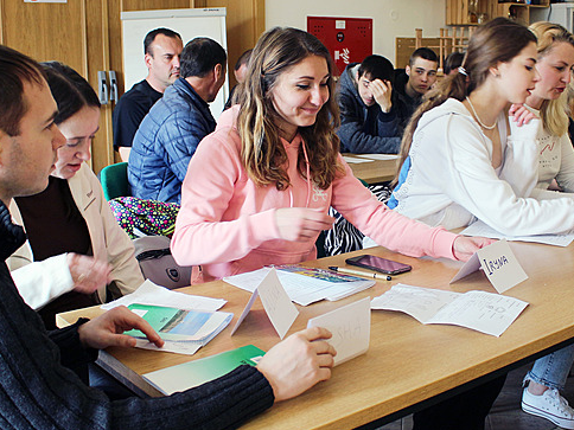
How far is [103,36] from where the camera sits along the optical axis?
5.72 meters

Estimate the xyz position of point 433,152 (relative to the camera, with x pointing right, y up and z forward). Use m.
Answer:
(0.52, 0.22, 2.40)

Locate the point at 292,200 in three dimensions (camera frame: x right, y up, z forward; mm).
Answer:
(16, 43, 2017)

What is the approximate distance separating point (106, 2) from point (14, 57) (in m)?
5.09

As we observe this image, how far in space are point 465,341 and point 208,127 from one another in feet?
7.06

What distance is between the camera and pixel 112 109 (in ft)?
19.2

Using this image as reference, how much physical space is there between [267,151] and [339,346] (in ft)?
2.76

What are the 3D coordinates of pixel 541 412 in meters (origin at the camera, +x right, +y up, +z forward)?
(0.95, -0.74, 2.55)

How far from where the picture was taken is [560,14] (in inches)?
335

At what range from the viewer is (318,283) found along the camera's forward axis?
1703 millimetres

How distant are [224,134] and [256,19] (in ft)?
15.1

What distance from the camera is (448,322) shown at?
1.44 meters

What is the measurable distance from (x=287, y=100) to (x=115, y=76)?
13.8 feet

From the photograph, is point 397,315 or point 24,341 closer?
point 24,341

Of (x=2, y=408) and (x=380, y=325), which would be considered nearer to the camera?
(x=2, y=408)

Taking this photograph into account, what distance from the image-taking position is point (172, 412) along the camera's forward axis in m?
0.97

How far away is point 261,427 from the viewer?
1027 mm

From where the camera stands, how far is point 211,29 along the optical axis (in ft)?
18.9

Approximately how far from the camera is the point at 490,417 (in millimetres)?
2586

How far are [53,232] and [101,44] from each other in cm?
430

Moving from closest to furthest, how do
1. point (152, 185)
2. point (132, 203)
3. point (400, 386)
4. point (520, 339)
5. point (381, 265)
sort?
point (400, 386) < point (520, 339) < point (381, 265) < point (132, 203) < point (152, 185)

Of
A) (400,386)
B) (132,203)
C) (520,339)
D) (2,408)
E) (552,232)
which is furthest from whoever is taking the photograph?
(132,203)

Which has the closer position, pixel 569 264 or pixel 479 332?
pixel 479 332
